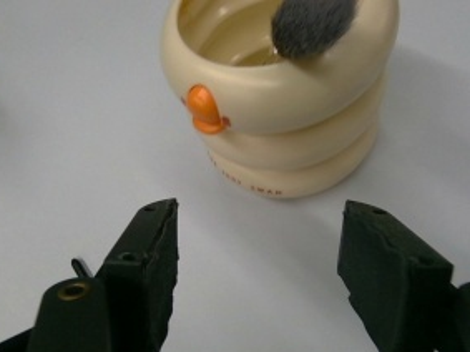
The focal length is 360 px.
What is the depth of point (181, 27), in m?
0.161
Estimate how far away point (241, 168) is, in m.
0.195
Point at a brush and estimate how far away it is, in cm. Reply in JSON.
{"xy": [311, 22], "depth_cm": 10.7}
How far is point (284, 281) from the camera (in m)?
0.196
